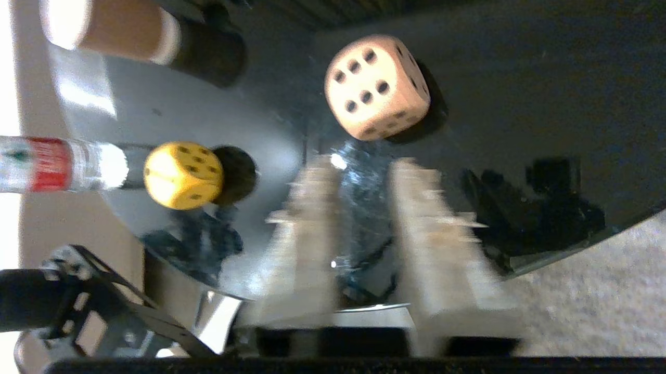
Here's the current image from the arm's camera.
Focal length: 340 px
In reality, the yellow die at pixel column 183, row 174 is 71 millimetres wide.
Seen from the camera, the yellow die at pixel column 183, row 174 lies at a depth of 294 millimetres.
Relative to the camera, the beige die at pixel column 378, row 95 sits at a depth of 189 millimetres.
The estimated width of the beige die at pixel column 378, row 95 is 58 millimetres.
